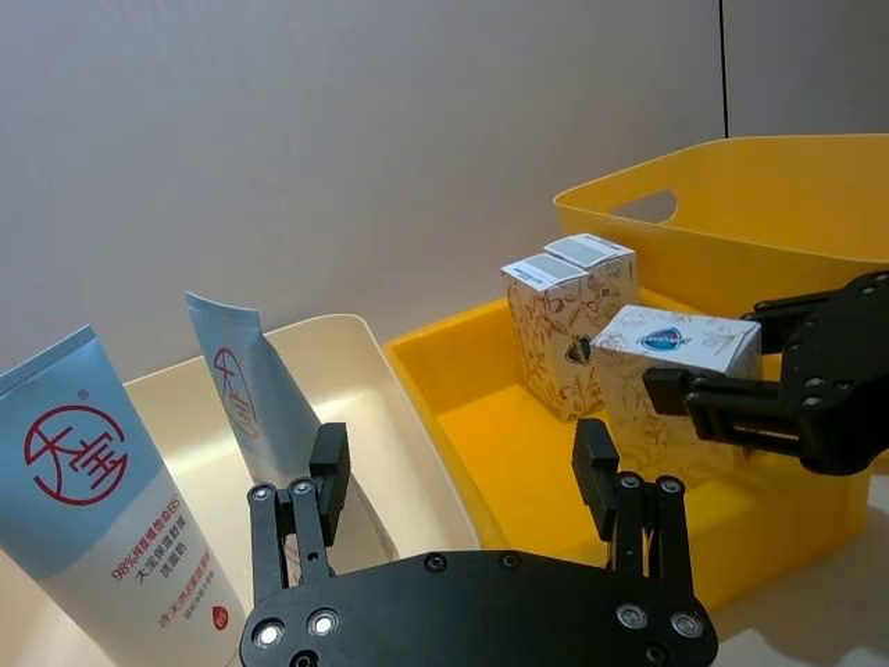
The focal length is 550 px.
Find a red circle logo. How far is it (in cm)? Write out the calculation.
Pixel: (72, 443)
Opposite edges: (75, 406), (75, 505)
Span in pixels = 505 - 406 = 99 px
Real span ≈ 3.7 cm
Depth = focal length * real span / span in pixels = 550 * 3.7 / 99 = 20.6 cm
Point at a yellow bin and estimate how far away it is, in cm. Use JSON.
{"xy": [779, 216], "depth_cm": 47.5}
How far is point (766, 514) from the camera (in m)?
0.213
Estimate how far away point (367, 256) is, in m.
0.476
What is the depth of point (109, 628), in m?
0.201
